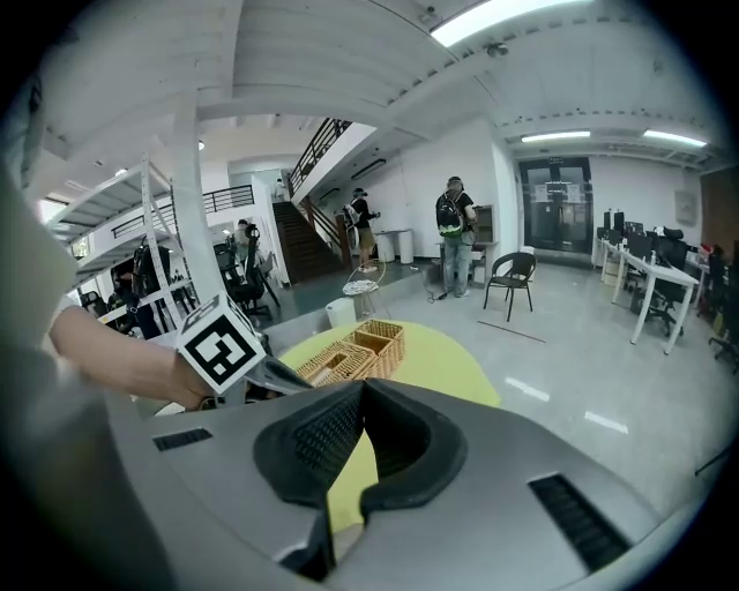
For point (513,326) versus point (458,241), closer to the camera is point (513,326).
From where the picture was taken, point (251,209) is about 18.4 feet away.
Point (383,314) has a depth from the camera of 7.6 feet.
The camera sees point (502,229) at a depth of 7.9 feet.
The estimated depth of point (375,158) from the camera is 12.0 feet.
